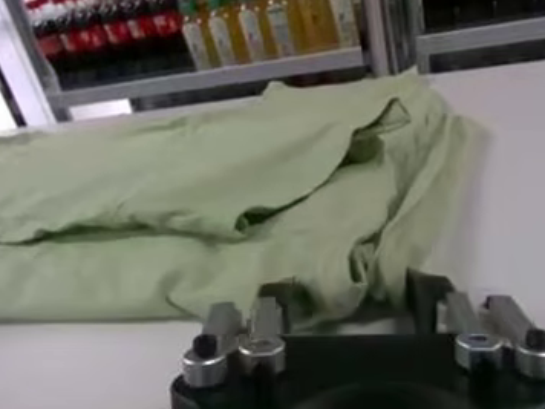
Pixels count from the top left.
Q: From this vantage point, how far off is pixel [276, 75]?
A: 45.0 inches
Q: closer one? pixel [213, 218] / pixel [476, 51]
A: pixel [213, 218]
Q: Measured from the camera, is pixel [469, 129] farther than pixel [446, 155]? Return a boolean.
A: true
